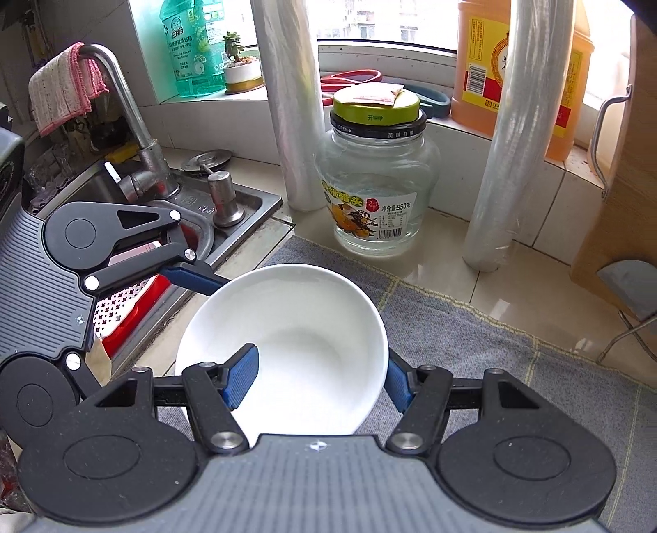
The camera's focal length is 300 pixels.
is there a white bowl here Yep.
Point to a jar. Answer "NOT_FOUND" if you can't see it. [378, 181]
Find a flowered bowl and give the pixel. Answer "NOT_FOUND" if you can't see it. NOT_FOUND
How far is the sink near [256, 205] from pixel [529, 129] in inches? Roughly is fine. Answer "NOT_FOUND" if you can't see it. Approx. 12 inches.
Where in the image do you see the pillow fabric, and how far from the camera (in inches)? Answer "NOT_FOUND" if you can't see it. NOT_FOUND
